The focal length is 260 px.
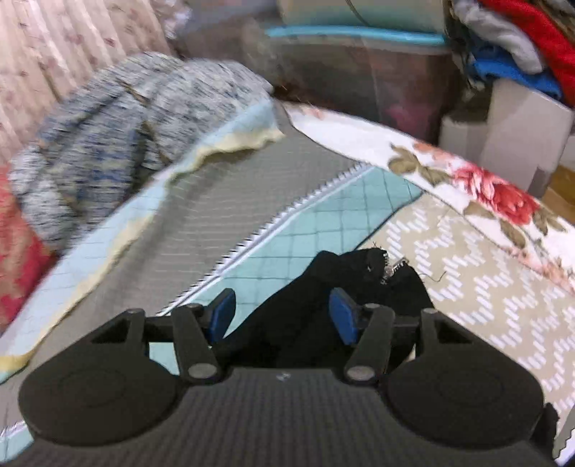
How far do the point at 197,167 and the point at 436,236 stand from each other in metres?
0.34

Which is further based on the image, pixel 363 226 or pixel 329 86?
pixel 329 86

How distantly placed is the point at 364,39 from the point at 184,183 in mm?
380

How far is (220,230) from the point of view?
31.7cm

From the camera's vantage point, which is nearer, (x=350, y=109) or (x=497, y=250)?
(x=497, y=250)

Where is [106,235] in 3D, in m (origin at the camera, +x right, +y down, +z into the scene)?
(-0.285, 0.007, 0.369)

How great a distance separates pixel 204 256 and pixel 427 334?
26.3 centimetres

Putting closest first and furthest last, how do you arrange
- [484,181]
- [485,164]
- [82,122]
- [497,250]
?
[497,250] < [484,181] < [485,164] < [82,122]

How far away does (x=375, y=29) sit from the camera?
34.0cm

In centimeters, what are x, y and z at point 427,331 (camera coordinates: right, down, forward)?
(4.5, 3.1, 7.1)

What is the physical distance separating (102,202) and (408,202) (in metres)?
0.50

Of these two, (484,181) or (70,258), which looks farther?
(70,258)

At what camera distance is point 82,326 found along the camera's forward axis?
26.8 centimetres

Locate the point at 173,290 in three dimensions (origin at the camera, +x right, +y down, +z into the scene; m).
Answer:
(-0.121, 0.065, 0.276)

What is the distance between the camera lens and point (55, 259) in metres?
0.37

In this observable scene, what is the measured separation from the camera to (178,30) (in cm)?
79.0

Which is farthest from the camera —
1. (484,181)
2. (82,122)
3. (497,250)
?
(82,122)

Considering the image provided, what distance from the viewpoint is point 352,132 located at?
0.39 metres

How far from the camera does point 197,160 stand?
400mm

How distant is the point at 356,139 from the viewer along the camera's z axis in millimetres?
374

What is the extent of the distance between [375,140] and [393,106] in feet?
0.44

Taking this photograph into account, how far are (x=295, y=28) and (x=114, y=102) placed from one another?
41.8 cm

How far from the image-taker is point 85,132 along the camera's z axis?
1.348ft
